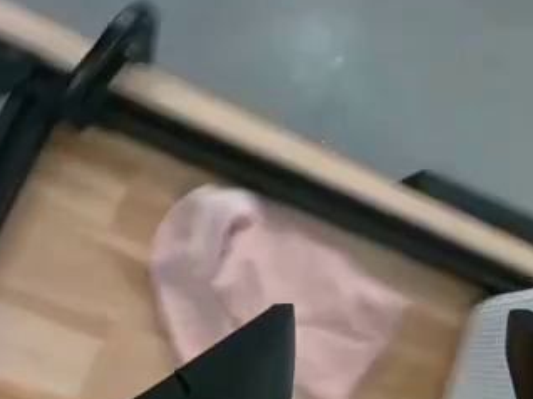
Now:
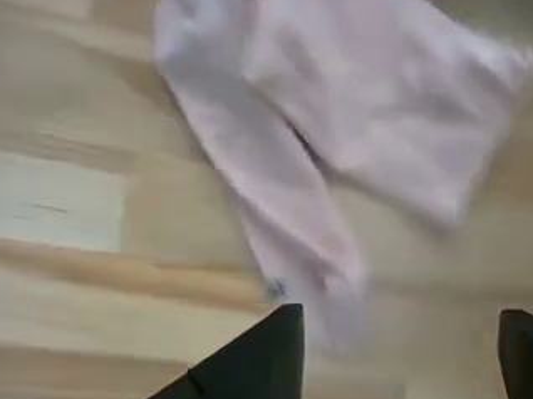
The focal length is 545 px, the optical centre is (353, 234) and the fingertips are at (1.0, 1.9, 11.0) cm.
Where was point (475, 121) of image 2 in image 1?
[362, 338]
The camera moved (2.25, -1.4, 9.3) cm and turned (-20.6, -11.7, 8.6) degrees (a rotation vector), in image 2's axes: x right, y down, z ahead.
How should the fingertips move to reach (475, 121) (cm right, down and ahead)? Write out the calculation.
Same point in image 1: (362, 338)
Lens distortion: small
With the camera's turn undone = (362, 338) rotated by (20.6, 11.7, -8.6) degrees = (477, 129)
Shift in y = 129 - 121 = 8 px, too small to triangulate
Estimated depth ~ 23.7 cm
Right of the camera = (x - centre x) * depth / focal length = (475 - 353) * 23.7 / 545 = 5.3 cm
Down from the camera = (y - centre y) * depth / focal length = (121 - 234) * 23.7 / 545 = -4.9 cm
Offset = (right, down, depth) - fingertips = (5.3, -4.9, 23.7) - (1.0, 1.9, 11.0) = (4.3, -6.8, 12.7) cm
Is that point where the fingertips would close? no
